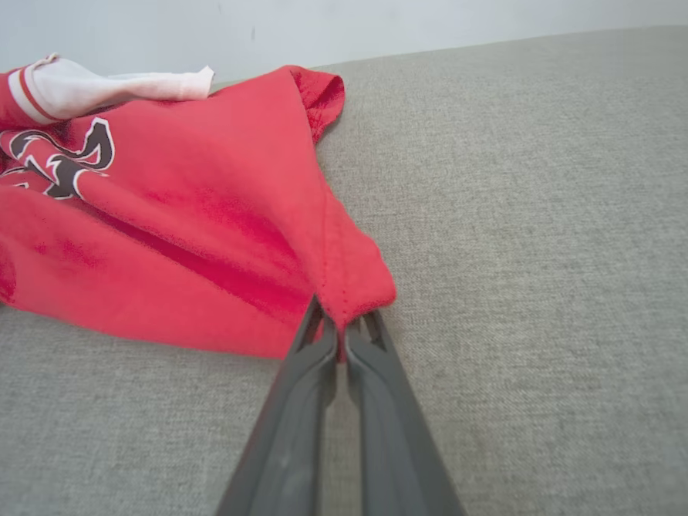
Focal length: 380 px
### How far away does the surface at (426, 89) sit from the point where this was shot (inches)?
About 10.2 in.

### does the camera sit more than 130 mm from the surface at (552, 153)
yes

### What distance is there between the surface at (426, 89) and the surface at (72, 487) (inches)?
About 10.9 in apart.

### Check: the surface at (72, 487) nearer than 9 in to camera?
yes

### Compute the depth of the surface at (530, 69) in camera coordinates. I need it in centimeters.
Around 26.0 cm.

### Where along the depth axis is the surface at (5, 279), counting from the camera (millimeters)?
About 164 mm.

